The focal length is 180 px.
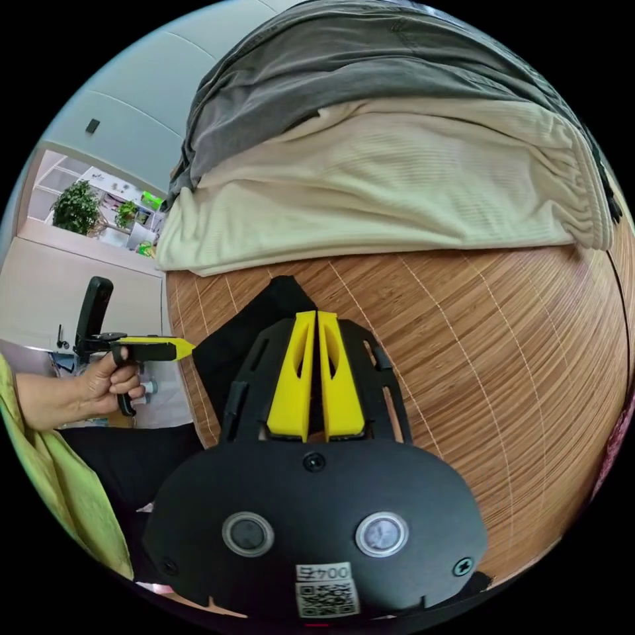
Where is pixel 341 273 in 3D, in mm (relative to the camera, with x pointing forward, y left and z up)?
(173, -22, 48)

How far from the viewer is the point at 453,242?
0.128m

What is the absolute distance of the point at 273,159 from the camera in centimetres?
17.2

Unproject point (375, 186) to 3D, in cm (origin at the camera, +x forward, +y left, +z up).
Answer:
(14.0, -5.2, 12.7)

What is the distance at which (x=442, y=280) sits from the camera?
0.458 feet

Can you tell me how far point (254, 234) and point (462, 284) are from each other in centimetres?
22.6

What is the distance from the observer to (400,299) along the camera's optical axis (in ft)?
0.500

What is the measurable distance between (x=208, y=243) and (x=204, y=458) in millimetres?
274

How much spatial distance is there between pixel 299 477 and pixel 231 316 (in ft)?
0.680

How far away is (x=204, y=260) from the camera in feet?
0.743

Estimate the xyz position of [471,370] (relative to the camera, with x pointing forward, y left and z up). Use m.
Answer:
(0.123, -0.131, -0.040)

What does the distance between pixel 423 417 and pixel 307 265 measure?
0.604 feet

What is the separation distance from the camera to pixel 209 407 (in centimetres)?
21.2

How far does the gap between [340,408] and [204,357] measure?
0.221 meters

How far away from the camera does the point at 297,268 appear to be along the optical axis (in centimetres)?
19.1

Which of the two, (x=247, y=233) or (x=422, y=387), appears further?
(x=247, y=233)

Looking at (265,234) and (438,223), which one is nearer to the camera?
(438,223)

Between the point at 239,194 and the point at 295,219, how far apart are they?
0.373ft

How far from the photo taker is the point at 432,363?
137 millimetres

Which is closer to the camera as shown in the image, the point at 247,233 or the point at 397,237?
the point at 397,237

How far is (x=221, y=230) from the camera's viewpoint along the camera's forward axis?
220mm
